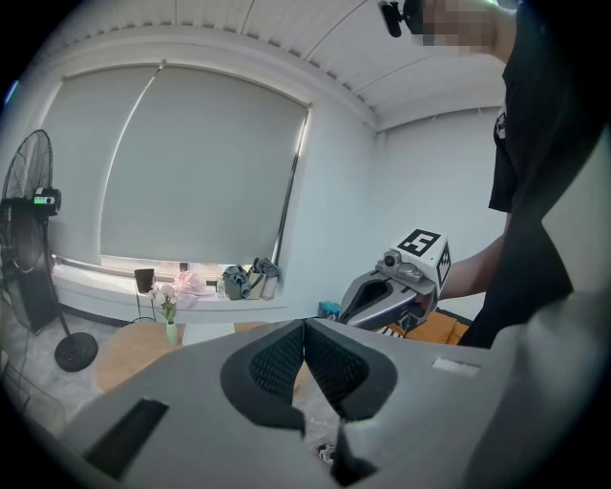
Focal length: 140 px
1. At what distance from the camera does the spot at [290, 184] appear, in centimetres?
151cm, roughly.
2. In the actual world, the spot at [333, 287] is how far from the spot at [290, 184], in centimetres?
I get 133cm.
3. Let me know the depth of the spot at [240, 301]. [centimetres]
Around 119cm.
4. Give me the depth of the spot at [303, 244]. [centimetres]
The depth is 143cm.
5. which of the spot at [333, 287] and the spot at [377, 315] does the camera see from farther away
The spot at [333, 287].
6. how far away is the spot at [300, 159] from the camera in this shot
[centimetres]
About 142cm.
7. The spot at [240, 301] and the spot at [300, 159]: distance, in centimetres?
Close to 154cm.
